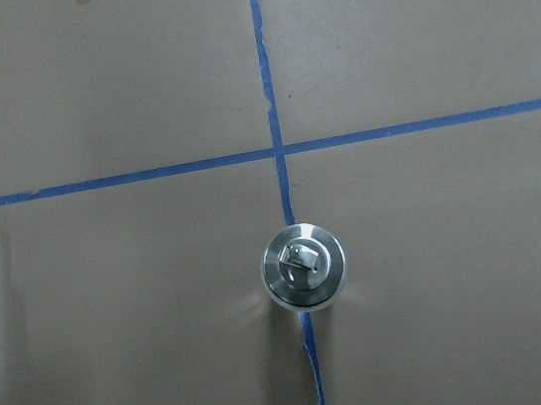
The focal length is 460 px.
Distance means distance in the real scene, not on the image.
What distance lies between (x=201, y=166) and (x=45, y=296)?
206 millimetres

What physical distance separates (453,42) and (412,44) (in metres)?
0.042

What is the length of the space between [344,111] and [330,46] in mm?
74

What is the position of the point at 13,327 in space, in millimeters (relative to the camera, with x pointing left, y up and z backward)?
(259, -126, -455)

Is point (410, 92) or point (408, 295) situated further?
point (410, 92)

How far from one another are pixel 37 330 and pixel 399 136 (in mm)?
415

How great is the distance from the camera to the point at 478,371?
16.71 inches

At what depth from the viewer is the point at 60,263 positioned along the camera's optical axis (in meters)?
0.465

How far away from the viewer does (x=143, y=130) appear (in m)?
0.486

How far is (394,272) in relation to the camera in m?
0.445

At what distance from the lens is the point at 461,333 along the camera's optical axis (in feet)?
1.417

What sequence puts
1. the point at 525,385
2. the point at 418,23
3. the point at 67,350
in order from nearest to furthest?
the point at 525,385
the point at 67,350
the point at 418,23

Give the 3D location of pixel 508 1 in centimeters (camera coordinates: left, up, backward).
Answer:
(-25.3, 21.4, -49.0)

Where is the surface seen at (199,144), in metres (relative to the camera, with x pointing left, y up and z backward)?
(0.075, 0.061, -0.480)

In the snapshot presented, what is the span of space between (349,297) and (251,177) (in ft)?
0.508

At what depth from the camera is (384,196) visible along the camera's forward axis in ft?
1.508

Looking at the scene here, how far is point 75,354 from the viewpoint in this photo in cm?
44.7

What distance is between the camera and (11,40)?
51.5 centimetres

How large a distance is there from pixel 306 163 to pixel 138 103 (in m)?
0.192

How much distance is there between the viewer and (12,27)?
0.518m

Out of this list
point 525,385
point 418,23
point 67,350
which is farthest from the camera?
point 418,23

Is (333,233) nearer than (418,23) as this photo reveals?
Yes
